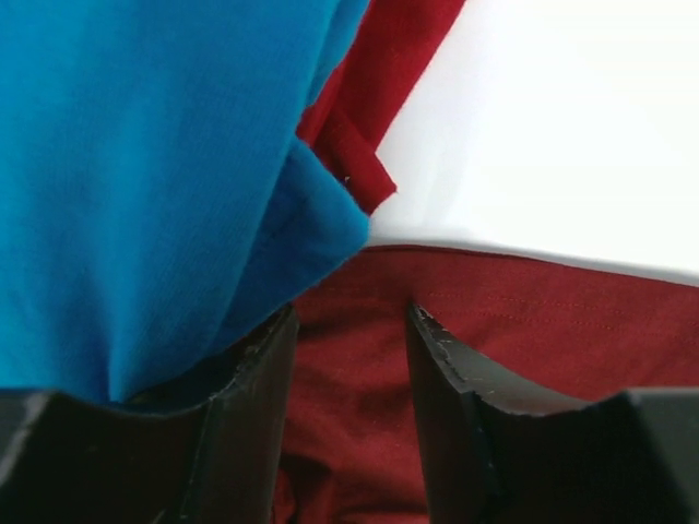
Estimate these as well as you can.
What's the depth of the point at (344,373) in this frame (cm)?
15.7 cm
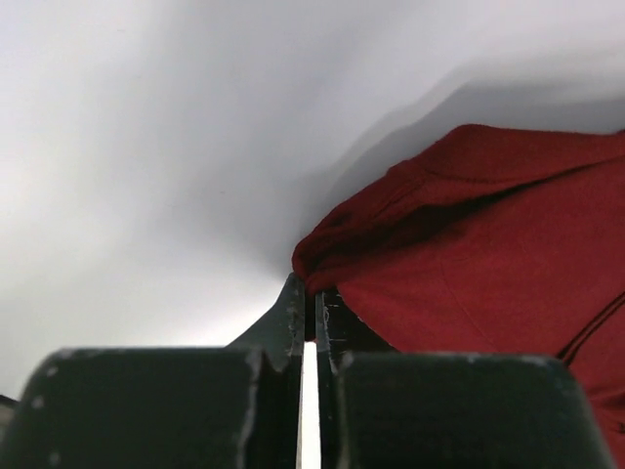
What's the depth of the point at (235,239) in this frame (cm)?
13.9 cm
